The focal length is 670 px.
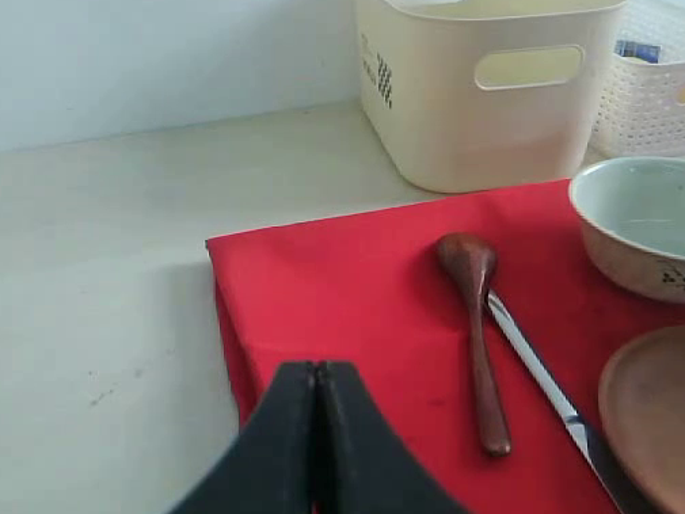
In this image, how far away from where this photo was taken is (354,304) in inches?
16.45

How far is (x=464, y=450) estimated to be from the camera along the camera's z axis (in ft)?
1.102

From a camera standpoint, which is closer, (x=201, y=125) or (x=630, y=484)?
(x=630, y=484)

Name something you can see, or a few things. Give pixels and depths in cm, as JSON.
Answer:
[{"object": "red cloth", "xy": [343, 294], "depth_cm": 42.4}, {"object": "white basket", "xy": [682, 87], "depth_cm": 54.4}]

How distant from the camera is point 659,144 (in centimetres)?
57.7

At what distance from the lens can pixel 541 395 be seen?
36.4 centimetres

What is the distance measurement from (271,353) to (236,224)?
6.53 inches

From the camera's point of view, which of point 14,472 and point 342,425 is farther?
point 14,472

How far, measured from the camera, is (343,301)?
16.52 inches

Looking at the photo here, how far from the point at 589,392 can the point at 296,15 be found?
1.465 feet

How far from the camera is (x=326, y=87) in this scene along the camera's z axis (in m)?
0.692

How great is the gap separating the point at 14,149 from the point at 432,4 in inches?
17.12

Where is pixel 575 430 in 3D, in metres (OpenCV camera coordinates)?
(0.115, 0.086, 0.343)

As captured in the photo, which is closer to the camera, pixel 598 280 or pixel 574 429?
pixel 574 429

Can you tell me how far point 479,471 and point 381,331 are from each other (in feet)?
0.335

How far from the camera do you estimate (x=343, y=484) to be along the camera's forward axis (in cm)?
8.0

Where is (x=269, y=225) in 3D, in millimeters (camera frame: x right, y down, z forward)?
(-57, -24, 511)

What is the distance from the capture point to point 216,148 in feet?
2.036
